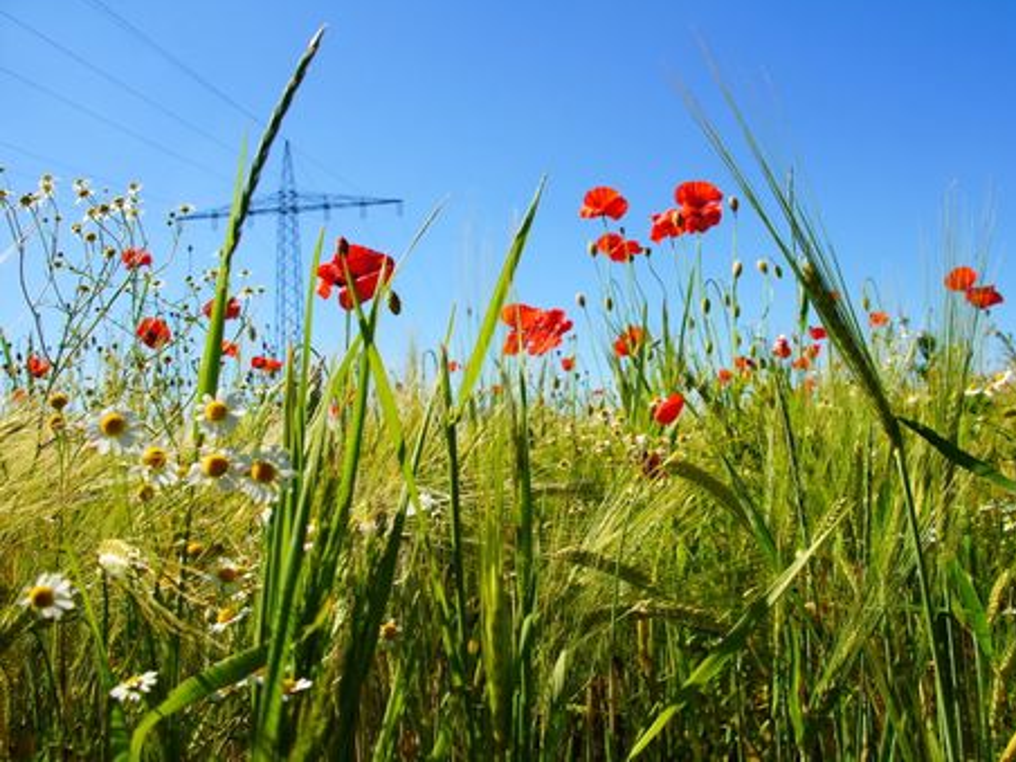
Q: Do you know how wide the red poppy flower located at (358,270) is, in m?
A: Roughly 0.064 meters.
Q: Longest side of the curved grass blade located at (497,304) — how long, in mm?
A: That's around 156 millimeters.
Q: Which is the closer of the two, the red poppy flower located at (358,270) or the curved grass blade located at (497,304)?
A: The curved grass blade sits closer.
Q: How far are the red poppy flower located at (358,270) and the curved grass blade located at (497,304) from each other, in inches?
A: They're about 16.7 inches apart.
